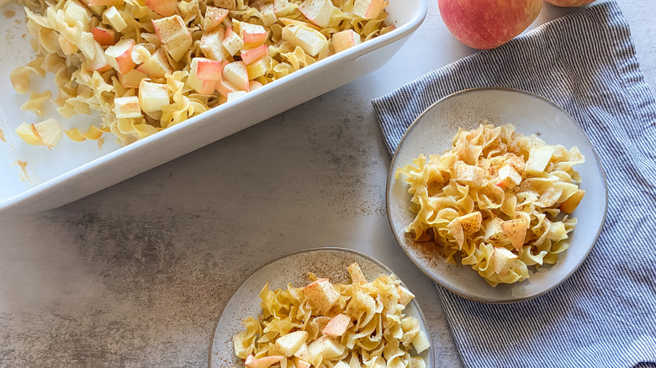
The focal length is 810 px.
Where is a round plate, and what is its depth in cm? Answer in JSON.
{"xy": [525, 123], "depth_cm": 62.3}
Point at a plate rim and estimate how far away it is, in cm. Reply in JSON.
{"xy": [447, 285], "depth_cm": 59.3}
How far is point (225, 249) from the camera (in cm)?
62.3
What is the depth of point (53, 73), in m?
0.581
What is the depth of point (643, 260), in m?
0.607
